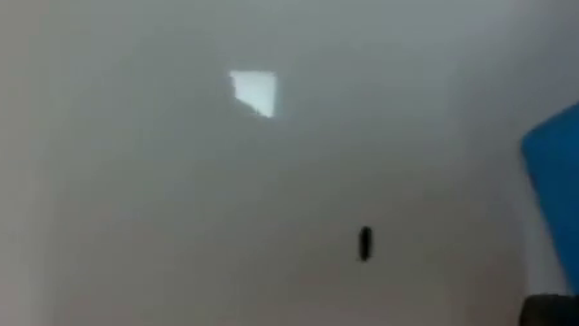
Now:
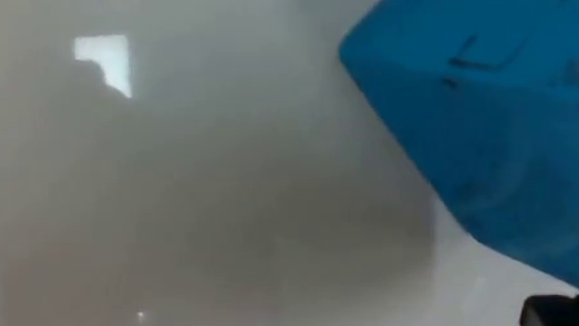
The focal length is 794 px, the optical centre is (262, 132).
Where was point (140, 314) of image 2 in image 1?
out of view
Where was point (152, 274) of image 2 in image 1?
out of view
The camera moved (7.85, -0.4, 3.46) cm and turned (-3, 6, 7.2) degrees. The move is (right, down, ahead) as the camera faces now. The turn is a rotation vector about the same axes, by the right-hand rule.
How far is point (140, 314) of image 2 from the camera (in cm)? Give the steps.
Match in image 1: out of view, so can't triangulate
Estimated depth ~ 13.9 cm
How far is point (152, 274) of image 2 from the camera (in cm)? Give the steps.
Match in image 1: out of view, so can't triangulate
Estimated depth ~ 13.9 cm
